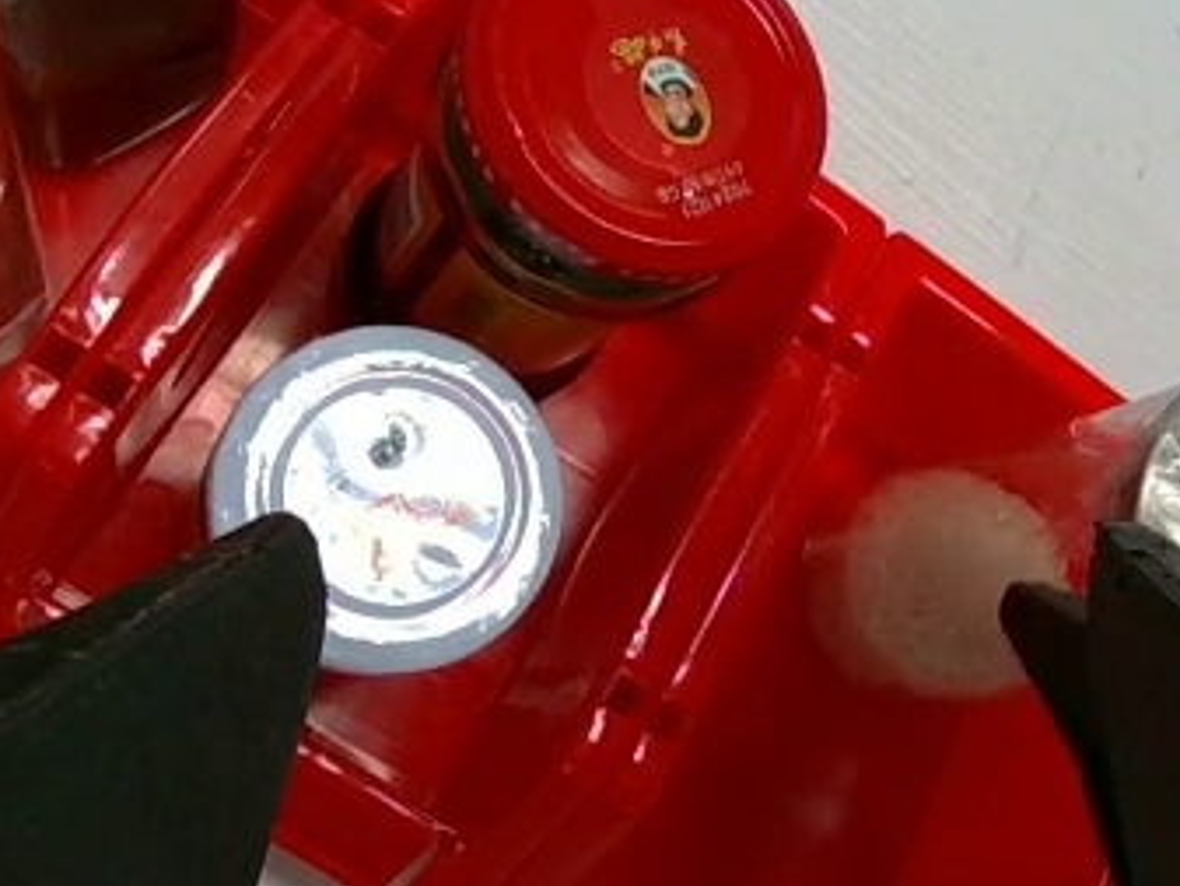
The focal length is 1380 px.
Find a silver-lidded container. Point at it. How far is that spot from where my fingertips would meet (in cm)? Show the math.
Where the fingertips would meet: at (697, 550), depth: about 14.9 cm
Silver-lidded container: at (390, 435), depth: about 24.0 cm
Ahead = object depth - fingertip depth = 24.0 - 14.9 = 9.1 cm
Right of the fingertips: about -5.7 cm
Down from the fingertips: about -1.0 cm
Total distance = sqrt(ahead^2 + right^2 + down^2) = sqrt(9.1^2 + (-5.7)^2 + (-1.0)^2) = 10.8 cm
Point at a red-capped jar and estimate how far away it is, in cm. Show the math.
Position in the image: (628, 120)
Edge pixels: (447, 72), (780, 236)
Apparent size = sqrt((780 - 447)^2 + (236 - 72)^2) = 371 px
True size: about 6.1 cm
Distance = focal length * true size / apparent size = 1380 * 6.1 / 371 = 22.7 cm
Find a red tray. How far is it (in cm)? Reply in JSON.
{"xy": [817, 880], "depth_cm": 35.5}
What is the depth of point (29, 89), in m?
0.279
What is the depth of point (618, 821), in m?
0.269
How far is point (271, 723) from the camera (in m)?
0.134
